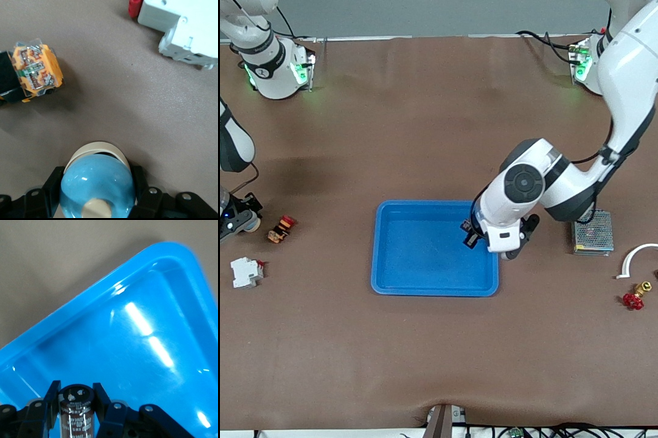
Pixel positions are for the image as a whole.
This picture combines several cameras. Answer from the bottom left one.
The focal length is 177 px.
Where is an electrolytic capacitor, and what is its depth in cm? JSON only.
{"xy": [75, 410], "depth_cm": 12.2}
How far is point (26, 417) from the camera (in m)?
0.099
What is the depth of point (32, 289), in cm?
19.6
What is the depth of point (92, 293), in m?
0.165
